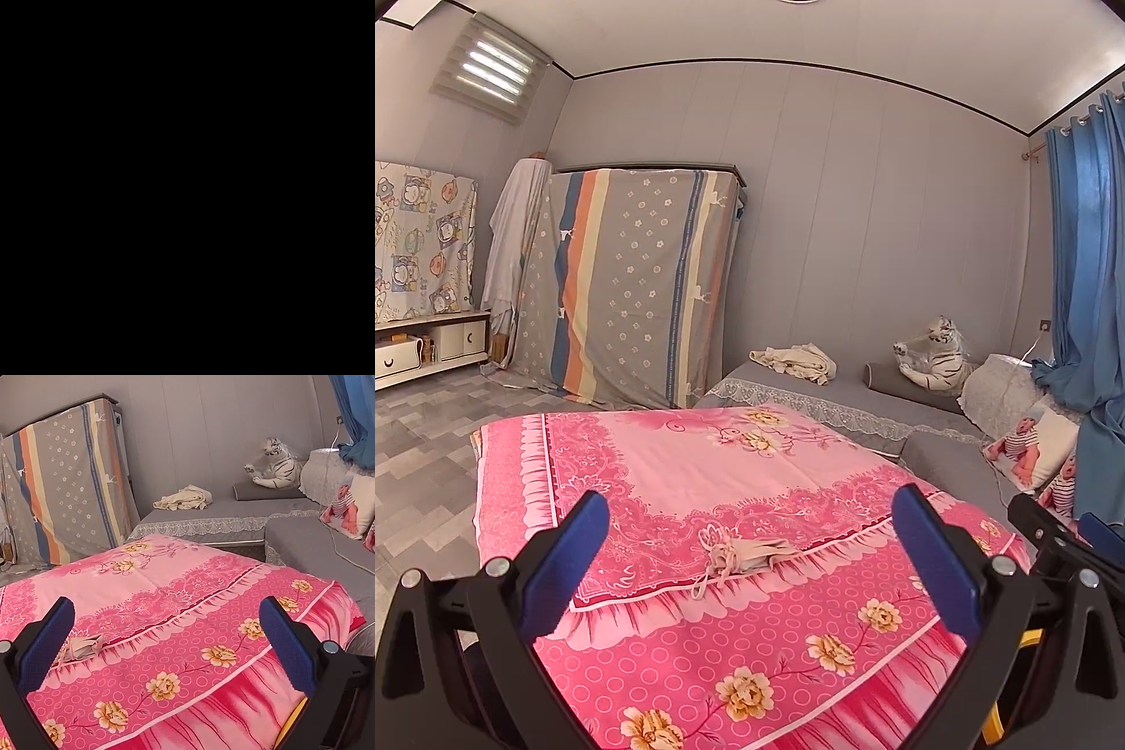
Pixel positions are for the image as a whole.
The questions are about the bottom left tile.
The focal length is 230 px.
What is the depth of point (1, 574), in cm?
225.0
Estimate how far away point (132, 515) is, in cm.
223.7
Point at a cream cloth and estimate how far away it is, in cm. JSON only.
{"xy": [185, 498], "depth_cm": 202.9}
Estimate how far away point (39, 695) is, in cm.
23.6
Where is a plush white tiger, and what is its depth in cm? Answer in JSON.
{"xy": [274, 467], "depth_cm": 203.6}
